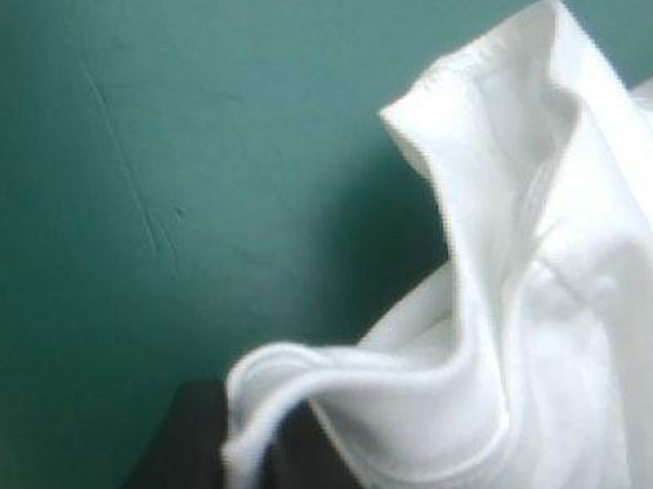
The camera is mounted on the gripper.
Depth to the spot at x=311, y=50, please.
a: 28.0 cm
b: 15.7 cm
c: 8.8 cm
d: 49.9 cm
a
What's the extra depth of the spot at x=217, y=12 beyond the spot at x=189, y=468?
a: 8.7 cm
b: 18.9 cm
b
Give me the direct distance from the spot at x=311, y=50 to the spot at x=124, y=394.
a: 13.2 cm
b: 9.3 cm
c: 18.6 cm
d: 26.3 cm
a
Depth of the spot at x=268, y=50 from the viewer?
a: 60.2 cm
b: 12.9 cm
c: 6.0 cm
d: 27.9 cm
d
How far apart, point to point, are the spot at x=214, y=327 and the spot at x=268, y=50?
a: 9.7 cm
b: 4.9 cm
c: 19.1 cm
a
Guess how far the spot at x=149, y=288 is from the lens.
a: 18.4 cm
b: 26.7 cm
b
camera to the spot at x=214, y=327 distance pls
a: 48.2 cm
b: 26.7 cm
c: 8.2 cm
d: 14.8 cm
b
